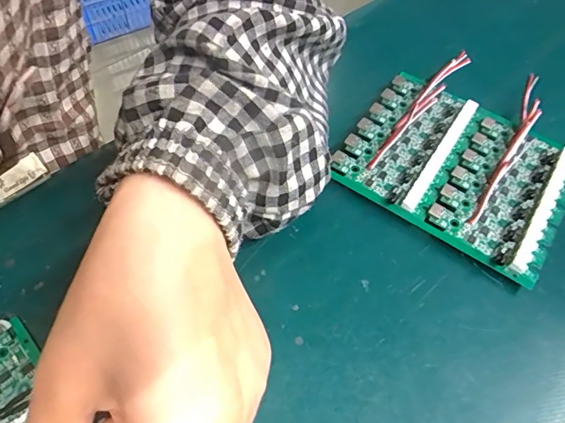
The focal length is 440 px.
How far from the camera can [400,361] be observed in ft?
0.713

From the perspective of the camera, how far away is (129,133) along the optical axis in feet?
0.638

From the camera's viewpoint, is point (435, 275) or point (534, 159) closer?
point (435, 275)

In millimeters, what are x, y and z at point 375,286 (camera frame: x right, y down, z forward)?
(49, 40, 235)

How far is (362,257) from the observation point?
0.245m

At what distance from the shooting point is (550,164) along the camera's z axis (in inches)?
10.47

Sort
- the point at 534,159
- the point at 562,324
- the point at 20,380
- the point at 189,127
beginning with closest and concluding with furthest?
the point at 189,127 → the point at 20,380 → the point at 562,324 → the point at 534,159

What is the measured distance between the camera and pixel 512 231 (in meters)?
0.243

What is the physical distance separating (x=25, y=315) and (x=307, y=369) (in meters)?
0.144

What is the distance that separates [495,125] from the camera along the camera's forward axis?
284 mm

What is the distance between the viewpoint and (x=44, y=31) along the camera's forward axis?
0.224 meters

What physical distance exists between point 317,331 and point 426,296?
6.2 cm

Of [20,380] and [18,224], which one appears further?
[18,224]

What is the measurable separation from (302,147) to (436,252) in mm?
104

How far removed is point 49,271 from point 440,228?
214 mm

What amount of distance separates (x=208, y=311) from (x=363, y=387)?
96 millimetres

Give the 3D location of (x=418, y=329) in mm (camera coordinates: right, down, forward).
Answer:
(69, 60, 226)

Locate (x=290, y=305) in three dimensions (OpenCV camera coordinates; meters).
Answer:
(0.004, 0.048, 0.226)

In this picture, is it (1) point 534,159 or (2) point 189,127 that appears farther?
(1) point 534,159

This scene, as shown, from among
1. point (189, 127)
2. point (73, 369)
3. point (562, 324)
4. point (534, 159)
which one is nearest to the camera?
point (73, 369)

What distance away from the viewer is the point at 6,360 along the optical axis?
204 mm

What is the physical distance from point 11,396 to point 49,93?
16.4 cm

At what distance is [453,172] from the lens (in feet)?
0.871
